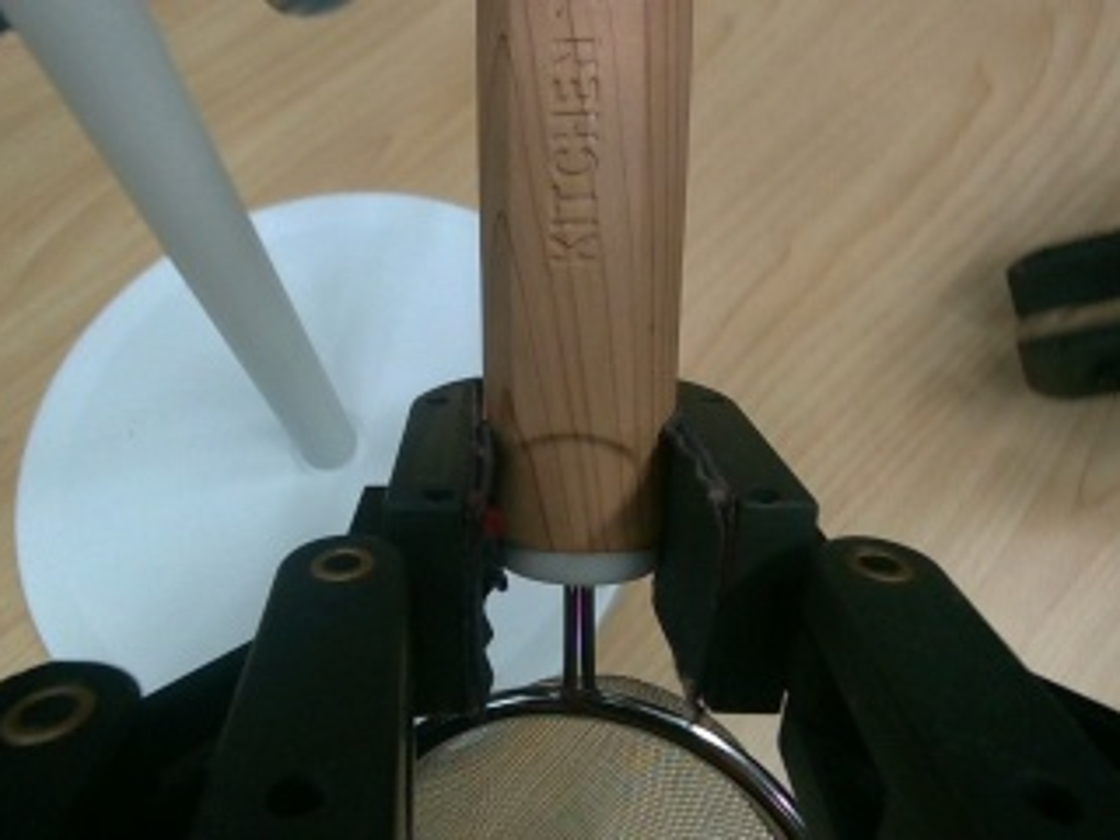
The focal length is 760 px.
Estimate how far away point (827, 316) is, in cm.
27.8
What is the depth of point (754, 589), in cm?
7.7
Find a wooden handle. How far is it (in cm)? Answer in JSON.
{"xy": [582, 75], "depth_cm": 8.2}
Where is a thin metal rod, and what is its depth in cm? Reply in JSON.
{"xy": [586, 610], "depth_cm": 9.9}
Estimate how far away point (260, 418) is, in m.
0.26
